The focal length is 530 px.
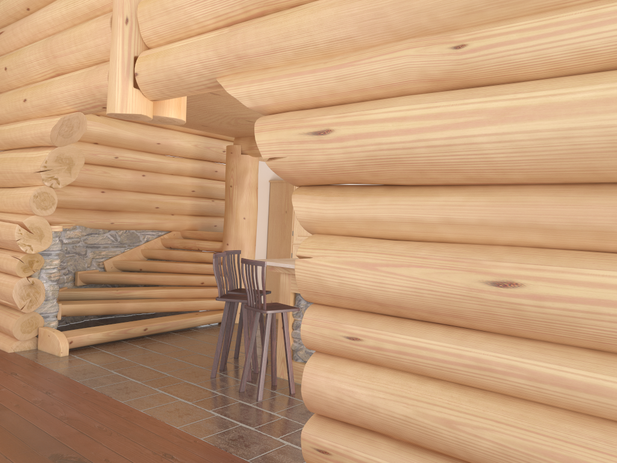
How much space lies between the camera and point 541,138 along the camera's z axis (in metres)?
2.45

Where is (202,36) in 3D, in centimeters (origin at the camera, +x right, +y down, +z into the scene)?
(-83, -153, 420)

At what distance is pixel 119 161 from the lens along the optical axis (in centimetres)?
851

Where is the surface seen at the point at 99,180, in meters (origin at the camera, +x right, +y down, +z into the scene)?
(-3.23, -0.79, 8.26)

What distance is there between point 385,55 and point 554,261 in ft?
4.89

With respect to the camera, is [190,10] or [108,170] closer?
[190,10]

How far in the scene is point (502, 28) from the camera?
269cm

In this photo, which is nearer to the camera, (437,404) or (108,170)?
(437,404)

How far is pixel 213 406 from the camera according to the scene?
4.82 meters

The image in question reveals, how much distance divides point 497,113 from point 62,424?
12.9 ft

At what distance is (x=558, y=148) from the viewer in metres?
2.42

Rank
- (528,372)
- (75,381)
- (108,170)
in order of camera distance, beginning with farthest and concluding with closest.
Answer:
(108,170) → (75,381) → (528,372)

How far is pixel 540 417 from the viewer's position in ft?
8.26

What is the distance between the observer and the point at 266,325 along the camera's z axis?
510cm

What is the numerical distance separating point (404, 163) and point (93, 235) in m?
6.66

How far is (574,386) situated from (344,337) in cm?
127

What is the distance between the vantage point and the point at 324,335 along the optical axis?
3.31 metres

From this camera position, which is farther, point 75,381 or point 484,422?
point 75,381

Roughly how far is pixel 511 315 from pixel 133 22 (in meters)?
4.05

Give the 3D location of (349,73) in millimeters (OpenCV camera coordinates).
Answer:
(252, -961, 3258)

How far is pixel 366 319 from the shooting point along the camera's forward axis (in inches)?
125

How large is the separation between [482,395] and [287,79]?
229 centimetres

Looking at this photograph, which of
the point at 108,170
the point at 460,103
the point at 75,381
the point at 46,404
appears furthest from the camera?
the point at 108,170
